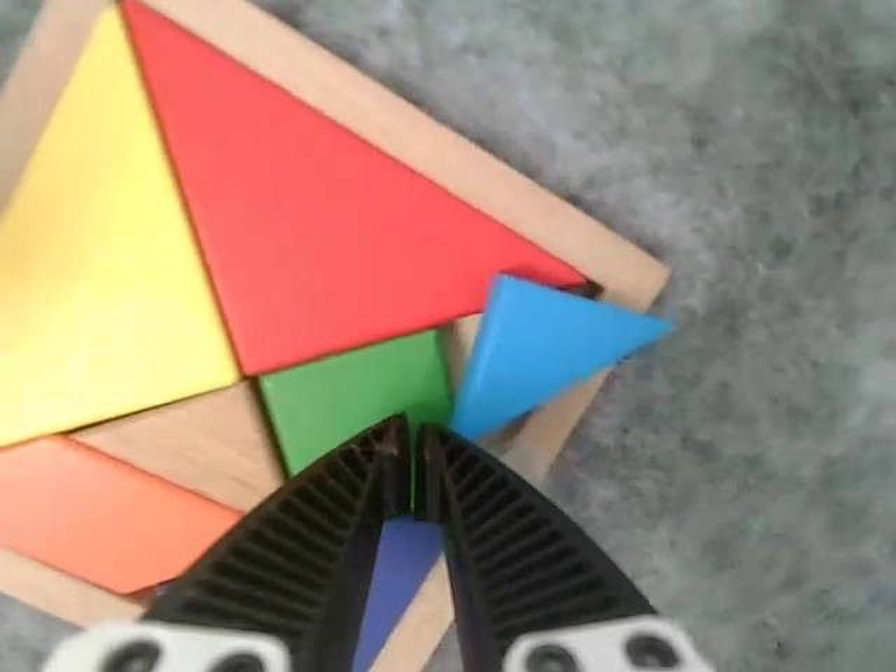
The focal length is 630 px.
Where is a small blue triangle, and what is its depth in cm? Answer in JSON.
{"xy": [542, 339], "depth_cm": 12.1}
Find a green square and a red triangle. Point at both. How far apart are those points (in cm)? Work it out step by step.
Green square: pixel (325, 399), depth: about 12.6 cm
Red triangle: pixel (338, 251), depth: about 12.1 cm
Difference across the image: about 2.9 cm
Depth difference = 12.6 - 12.1 = 0.5 cm
Distance = sqrt(difference across the image^2 + depth difference^2) = sqrt(2.9^2 + 0.5^2) = 2.9 cm
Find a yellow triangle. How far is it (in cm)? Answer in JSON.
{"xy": [114, 332], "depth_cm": 12.1}
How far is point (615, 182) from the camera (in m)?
0.131
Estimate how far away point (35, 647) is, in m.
0.139
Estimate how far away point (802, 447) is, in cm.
14.4
